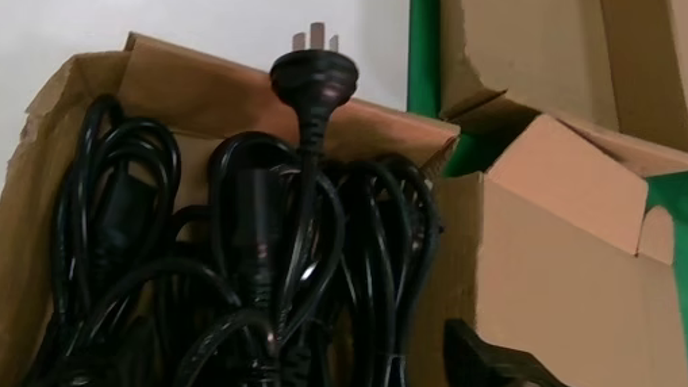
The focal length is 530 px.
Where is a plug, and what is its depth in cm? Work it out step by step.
Pixel: (314, 80)
Opposite edges: (272, 66), (342, 105)
Size in the image = √((342 - 272)² + (105 - 66)²) = 80 px
Real size ≈ 3.2 cm
Distance = focal length × real size / size in the image = 530 × 3.2 / 80 = 21.2 cm
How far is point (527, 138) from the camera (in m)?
0.289
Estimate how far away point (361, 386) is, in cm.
23.8
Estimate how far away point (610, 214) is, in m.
0.337
